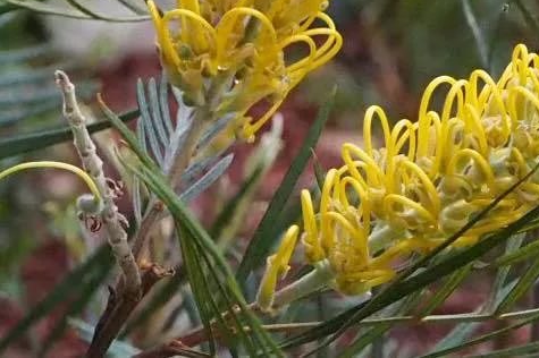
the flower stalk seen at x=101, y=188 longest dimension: 6.2 cm
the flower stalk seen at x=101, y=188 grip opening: 0.4 cm
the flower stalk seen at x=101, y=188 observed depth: 41.0 cm
